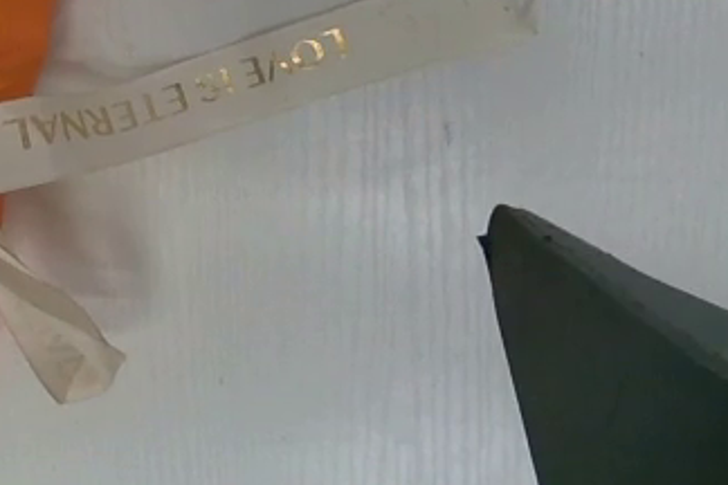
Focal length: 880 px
- If the robot turns its camera a little to the left, does the cream ribbon near (196, 84) move toward the middle of the view?
- Yes.
- Is the claim 'the cream ribbon near (196, 84) is not on the right side of the photo' correct?
- Yes.
